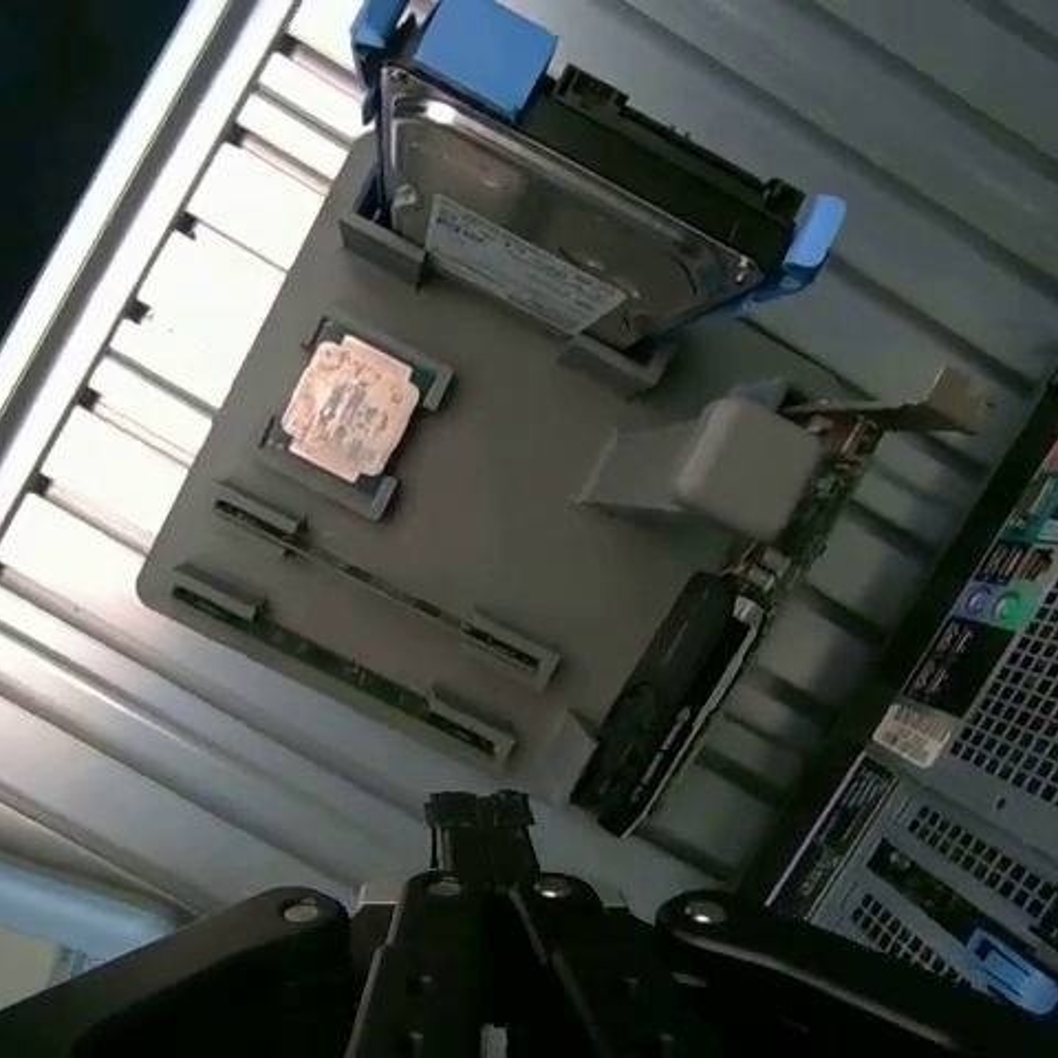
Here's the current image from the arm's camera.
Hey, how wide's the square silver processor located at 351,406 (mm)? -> 44 mm
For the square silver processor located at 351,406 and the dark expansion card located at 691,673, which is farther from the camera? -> the square silver processor
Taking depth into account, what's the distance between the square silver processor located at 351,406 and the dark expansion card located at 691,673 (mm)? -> 155 mm
